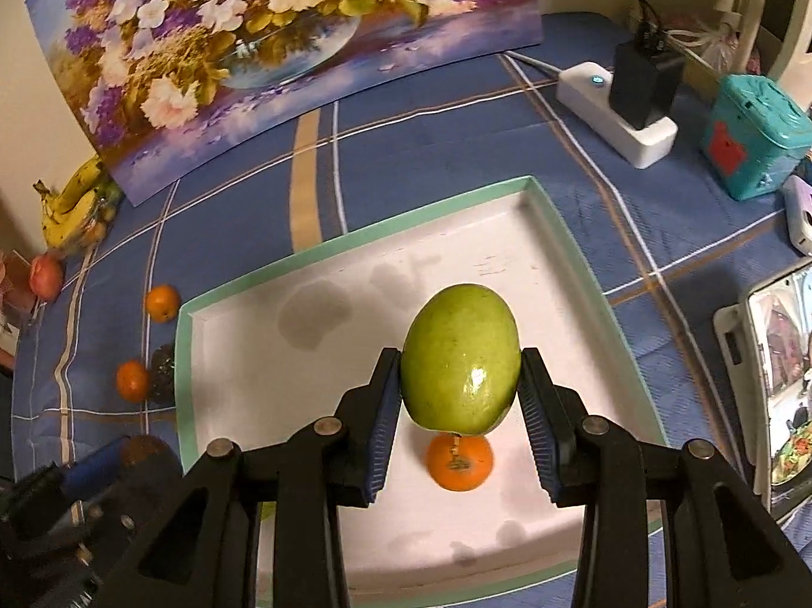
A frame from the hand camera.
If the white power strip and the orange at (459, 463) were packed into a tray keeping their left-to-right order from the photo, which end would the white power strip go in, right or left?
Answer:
Right
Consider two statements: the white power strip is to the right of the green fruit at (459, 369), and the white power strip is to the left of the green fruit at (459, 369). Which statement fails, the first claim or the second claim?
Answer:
The second claim
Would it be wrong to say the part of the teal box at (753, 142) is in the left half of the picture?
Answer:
Yes
